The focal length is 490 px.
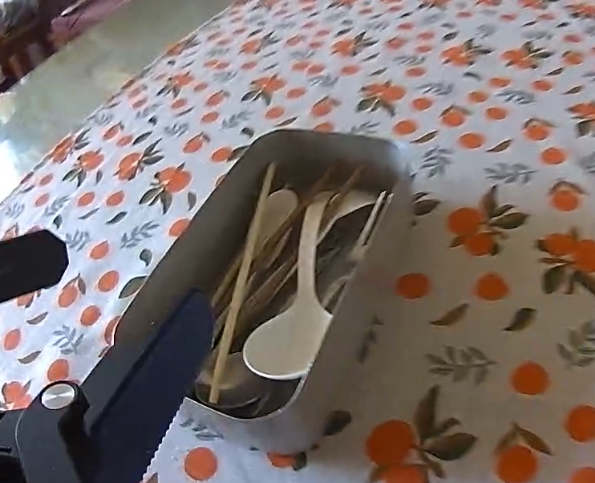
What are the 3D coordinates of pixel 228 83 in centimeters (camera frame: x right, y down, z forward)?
(-8.7, -18.3, 56.4)

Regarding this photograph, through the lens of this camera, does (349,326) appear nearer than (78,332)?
Yes

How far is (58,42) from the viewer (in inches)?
62.62

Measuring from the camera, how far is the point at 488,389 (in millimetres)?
247

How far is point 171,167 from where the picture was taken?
1.550 ft

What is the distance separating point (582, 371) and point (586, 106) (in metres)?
0.27

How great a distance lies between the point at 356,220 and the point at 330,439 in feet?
0.50

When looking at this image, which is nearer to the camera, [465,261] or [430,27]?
[465,261]

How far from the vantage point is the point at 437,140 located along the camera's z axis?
0.40 m

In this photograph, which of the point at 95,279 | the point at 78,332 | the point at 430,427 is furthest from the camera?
the point at 95,279

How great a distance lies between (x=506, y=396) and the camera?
0.24m

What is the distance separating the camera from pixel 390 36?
55.1 centimetres

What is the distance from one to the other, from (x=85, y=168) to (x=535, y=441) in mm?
496

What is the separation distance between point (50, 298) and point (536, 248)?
38.4cm

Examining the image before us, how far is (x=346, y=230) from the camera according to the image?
34.6cm

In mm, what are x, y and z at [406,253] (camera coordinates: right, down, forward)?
(73, 8, 328)

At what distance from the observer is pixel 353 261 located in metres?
0.33

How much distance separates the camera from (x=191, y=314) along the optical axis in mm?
115

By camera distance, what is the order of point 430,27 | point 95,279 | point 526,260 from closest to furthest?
point 526,260 < point 95,279 < point 430,27

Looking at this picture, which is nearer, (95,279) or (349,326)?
(349,326)

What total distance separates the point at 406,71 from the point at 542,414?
14.89 inches

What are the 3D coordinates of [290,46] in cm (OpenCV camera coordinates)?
(-1.5, -24.6, 59.8)

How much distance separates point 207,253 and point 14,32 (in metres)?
1.78
